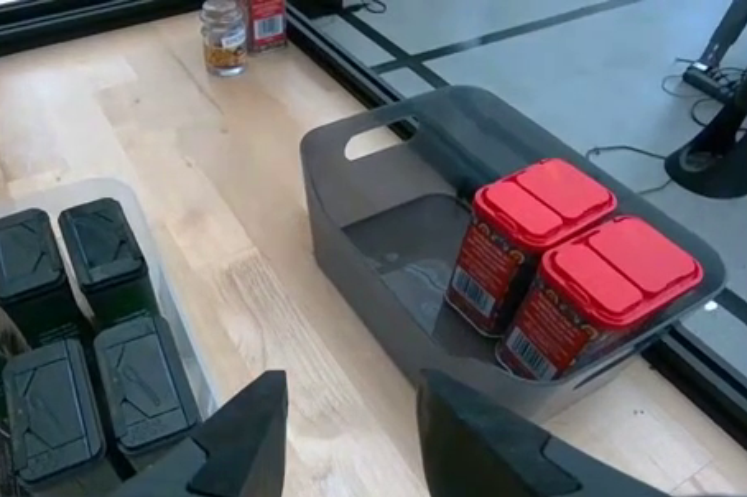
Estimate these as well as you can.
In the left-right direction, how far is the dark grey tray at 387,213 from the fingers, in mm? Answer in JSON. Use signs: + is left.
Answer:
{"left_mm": -53}
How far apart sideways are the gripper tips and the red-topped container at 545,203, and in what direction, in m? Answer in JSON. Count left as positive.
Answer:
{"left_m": -0.114}
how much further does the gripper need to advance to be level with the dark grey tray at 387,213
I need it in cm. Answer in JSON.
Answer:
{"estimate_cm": 28.7}
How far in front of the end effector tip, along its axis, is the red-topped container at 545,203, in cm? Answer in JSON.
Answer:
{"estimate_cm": 17.3}
